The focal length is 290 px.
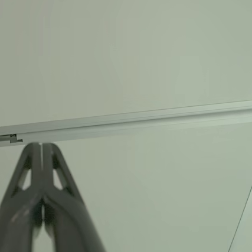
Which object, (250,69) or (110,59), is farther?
(250,69)

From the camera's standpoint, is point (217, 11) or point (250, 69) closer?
point (217, 11)

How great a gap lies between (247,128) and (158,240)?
479mm

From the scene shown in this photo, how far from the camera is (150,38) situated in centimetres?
72.3

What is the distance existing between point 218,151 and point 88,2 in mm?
592

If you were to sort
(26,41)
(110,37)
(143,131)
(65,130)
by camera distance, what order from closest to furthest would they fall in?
(26,41) < (110,37) < (65,130) < (143,131)

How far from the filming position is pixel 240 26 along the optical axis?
786 mm

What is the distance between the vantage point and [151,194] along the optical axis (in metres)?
0.973

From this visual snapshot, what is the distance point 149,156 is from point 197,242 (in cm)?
45.9

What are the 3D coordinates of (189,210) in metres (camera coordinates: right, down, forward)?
(0.204, 0.288, 1.059)

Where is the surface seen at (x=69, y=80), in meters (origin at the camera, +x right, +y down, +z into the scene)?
(-0.136, -0.109, 0.702)

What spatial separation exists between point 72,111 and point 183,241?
685 mm

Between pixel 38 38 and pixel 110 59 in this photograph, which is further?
pixel 110 59

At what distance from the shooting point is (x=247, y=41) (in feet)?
2.670

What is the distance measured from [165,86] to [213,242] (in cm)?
68.6

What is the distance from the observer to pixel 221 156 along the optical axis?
3.222ft

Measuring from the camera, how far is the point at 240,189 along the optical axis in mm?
1075

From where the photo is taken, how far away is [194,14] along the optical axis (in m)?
0.734

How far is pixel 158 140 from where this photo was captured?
88.4 centimetres

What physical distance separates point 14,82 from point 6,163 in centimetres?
24.3

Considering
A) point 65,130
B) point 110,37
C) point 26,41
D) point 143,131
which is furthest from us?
point 143,131

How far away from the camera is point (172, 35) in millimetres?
739

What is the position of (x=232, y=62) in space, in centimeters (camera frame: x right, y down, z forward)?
(26.1, -16.1, 82.8)
